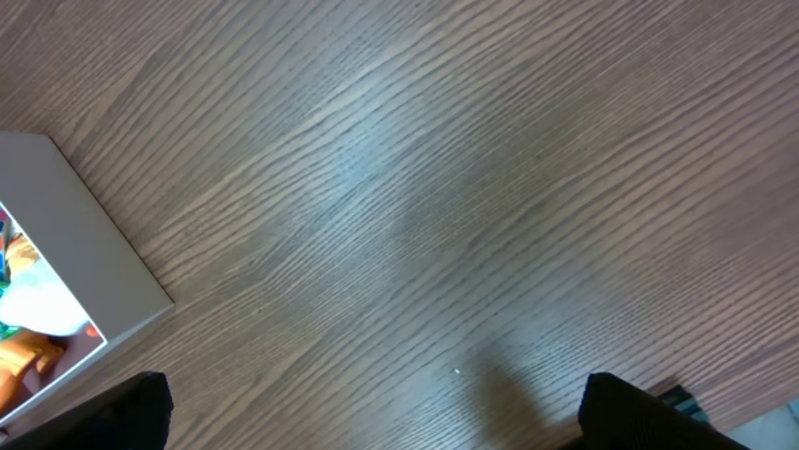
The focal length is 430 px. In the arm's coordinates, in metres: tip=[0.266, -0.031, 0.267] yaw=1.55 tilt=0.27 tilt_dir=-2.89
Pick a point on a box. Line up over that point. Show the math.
Box: at (18, 164)
Going straight down, the gripper lands at: (394, 225)
Offset right in the picture ≈ -0.294 m
Offset up in the picture ≈ 0.051 m
Picture right, in the arm's axes = (cos(yaw), sin(yaw)) = (cos(1.55), sin(1.55)) = (0.021, 1.000)
Picture up, in the arm's axes = (-sin(yaw), cos(yaw)) = (-1.000, 0.021)
Move = offset right × picture right + offset up × picture up = -0.294 × (0.021, 1.000) + 0.051 × (-1.000, 0.021) = (-0.057, -0.293) m
Target = tip + move = (0.266, -0.031) + (-0.057, -0.293) = (0.209, -0.324) m
Distance to move = √((-0.057)² + (-0.293)²) = 0.298 m
Lined up before moving (within 0.02 m)? 0.298 ≥ 0.02, so no
